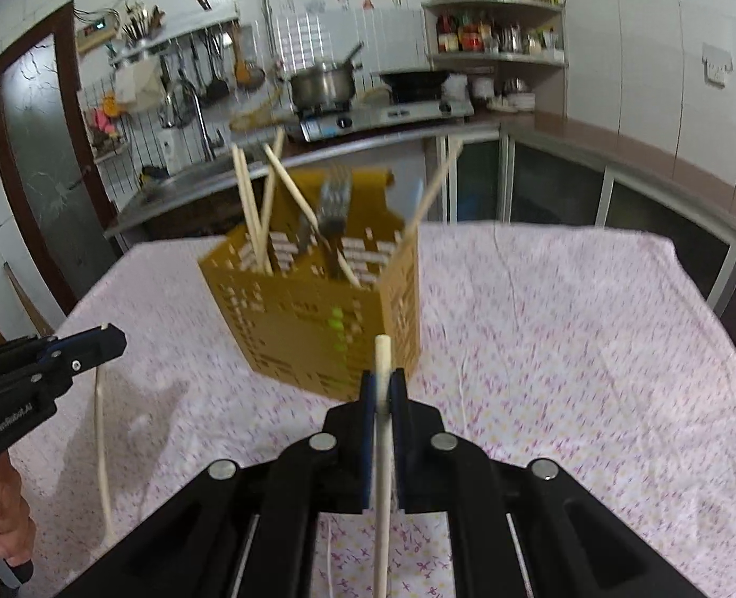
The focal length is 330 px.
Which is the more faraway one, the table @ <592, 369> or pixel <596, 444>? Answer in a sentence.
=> Seen from the camera, of the table @ <592, 369> and pixel <596, 444> the further one is the table @ <592, 369>.
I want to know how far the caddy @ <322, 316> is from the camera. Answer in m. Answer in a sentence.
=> The depth of the caddy @ <322, 316> is 0.207 metres.
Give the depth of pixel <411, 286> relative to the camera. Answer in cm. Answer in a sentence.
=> Measured from the camera, pixel <411, 286> is 23.5 centimetres away.
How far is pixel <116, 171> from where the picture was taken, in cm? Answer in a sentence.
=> The distance from the camera to pixel <116, 171> is 111.7 centimetres.
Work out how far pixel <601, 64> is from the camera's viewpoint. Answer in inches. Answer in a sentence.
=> Pixel <601, 64> has a depth from the camera of 37.6 inches.
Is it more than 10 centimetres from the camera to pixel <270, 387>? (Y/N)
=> Y
